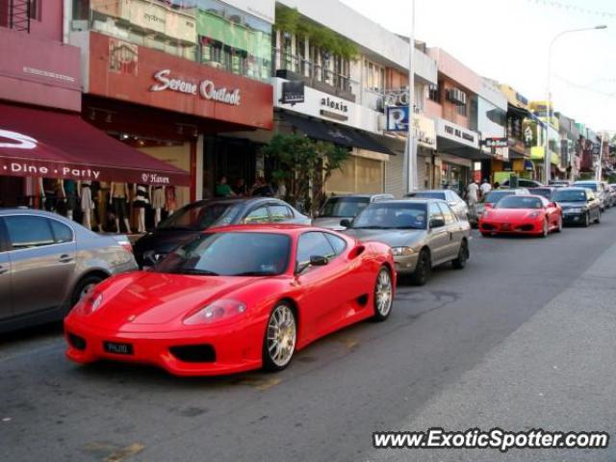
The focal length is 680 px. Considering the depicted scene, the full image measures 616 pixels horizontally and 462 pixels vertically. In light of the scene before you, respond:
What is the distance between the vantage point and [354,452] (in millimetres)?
4215

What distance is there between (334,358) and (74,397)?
2.40 m

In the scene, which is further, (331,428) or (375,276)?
(375,276)

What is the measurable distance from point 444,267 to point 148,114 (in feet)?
28.5

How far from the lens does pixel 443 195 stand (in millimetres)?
20062

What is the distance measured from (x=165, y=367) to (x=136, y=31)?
40.2 ft

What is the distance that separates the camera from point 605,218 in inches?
1212

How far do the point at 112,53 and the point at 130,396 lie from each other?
37.4ft

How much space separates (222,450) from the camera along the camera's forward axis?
4219 millimetres

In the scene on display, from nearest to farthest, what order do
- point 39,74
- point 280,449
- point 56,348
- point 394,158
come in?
point 280,449 → point 56,348 → point 39,74 → point 394,158

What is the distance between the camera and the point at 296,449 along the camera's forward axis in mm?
4250

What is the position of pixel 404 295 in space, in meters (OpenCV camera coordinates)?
(1.45, 0.97, 10.20)

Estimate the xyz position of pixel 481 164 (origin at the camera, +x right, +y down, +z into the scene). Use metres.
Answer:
(14.02, -5.40, 55.00)

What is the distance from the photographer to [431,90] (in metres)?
37.7

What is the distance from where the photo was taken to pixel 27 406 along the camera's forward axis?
5.10m

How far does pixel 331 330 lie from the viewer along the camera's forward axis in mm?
7016

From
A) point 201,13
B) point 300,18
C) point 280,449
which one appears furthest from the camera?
point 300,18

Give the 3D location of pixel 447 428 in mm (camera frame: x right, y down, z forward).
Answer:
(944, 1342, 4625)

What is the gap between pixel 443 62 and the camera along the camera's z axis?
37375 mm

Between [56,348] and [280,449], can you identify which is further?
[56,348]

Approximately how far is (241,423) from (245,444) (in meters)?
0.37

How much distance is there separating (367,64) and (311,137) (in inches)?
353

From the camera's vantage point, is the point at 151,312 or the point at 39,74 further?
the point at 39,74
